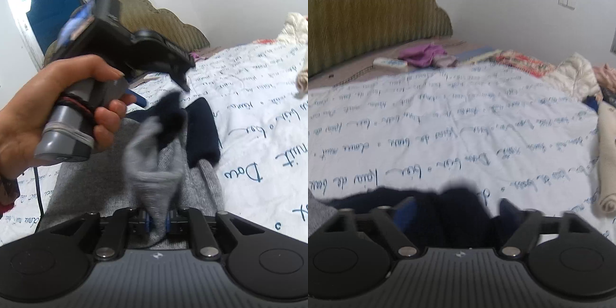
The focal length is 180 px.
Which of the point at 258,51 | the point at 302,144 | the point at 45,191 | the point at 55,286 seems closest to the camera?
the point at 55,286

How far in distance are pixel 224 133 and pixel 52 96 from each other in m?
0.195

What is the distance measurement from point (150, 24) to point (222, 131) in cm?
154.9

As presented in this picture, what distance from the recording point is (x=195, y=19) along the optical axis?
1.610 metres

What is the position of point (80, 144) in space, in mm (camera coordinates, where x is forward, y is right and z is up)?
(125, -55, 7)

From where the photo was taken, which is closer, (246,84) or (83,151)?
(83,151)

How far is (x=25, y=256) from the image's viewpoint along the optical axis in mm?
42

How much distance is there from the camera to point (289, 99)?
8.21 inches

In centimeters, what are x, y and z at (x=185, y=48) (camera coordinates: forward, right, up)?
(157.1, 32.3, 108.7)

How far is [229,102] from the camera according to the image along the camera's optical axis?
275 millimetres

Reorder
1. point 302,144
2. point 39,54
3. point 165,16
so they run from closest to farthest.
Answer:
point 302,144 < point 39,54 < point 165,16

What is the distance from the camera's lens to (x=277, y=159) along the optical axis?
0.469 ft

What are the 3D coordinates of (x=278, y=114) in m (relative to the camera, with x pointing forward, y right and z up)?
(0.195, 0.170, 0.055)

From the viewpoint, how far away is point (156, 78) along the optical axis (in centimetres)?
69.5

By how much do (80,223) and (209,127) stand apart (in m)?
0.180

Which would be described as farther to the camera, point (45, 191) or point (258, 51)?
point (258, 51)

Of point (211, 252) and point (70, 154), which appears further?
point (70, 154)

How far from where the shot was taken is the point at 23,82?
873 mm

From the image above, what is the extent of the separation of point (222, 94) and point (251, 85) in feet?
0.230

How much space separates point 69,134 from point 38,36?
1.379 metres

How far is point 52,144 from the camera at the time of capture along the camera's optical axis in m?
0.109

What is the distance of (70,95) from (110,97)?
0.141ft

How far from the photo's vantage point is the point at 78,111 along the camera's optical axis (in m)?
0.132
